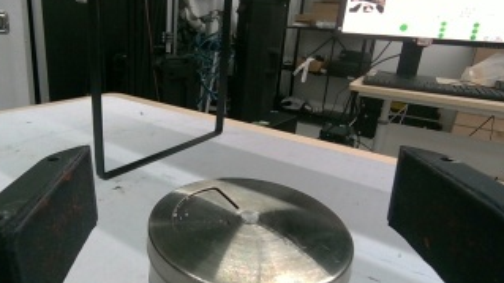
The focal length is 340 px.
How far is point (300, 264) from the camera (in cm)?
7.0
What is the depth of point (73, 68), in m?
1.948
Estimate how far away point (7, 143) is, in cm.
39.4
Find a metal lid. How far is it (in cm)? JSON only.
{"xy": [248, 241], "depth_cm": 7.7}
